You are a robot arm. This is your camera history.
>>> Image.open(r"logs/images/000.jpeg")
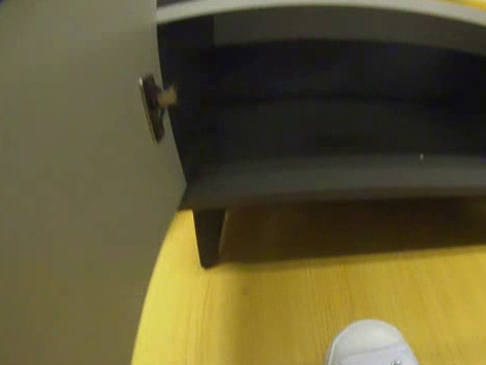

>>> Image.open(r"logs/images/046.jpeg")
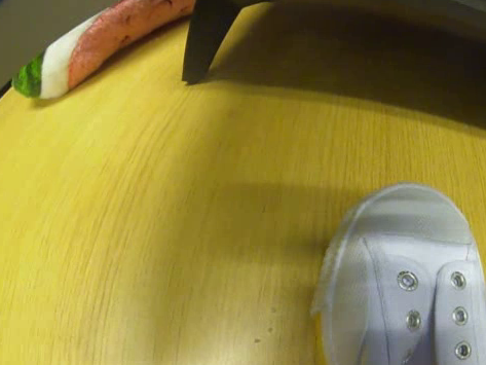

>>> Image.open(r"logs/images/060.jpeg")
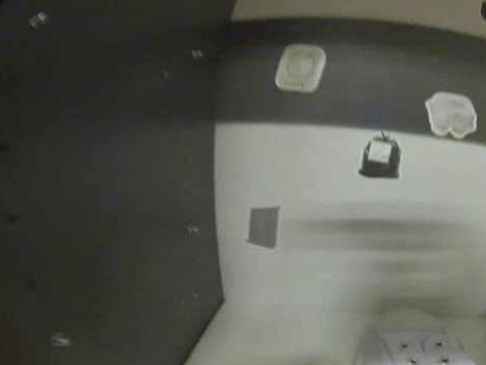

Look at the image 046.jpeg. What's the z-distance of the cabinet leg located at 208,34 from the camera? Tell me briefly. 24.5 cm or so.
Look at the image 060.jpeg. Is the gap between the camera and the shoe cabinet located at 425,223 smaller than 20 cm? no
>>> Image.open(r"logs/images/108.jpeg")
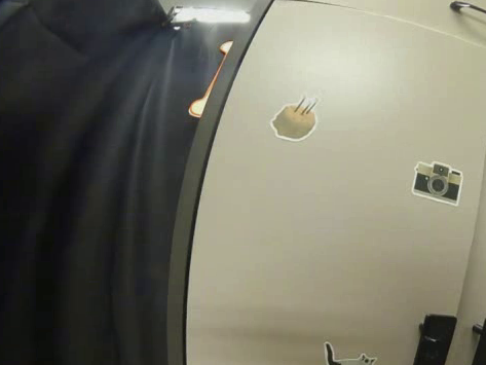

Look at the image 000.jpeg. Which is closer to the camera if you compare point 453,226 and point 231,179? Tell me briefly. Point 231,179 is in front.
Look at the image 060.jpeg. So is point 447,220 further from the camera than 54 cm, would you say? no
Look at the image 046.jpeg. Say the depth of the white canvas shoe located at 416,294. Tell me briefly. It's 11.9 cm away.
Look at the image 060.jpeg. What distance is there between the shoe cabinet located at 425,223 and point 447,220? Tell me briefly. I'd say 2.2 cm.
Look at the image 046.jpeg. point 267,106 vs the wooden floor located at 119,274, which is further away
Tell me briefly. Point 267,106 is deeper.
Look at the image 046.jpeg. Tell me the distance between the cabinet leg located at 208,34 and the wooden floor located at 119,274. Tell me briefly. It's about 20.4 cm.
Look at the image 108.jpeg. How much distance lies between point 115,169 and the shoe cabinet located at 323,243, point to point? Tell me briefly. 83.3 cm or so.
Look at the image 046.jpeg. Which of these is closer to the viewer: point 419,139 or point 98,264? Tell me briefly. Pretty sure it's point 98,264.
